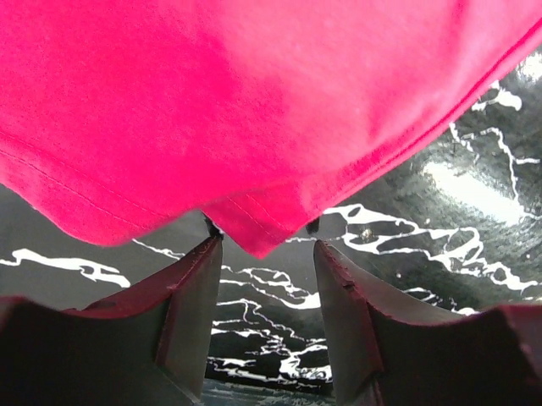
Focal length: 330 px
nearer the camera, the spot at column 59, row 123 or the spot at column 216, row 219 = The spot at column 59, row 123
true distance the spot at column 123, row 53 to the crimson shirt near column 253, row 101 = 1.6 inches
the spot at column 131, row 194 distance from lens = 4.6 inches
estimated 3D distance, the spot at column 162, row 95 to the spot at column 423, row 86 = 3.3 inches
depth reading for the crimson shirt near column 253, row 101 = 4.2 inches
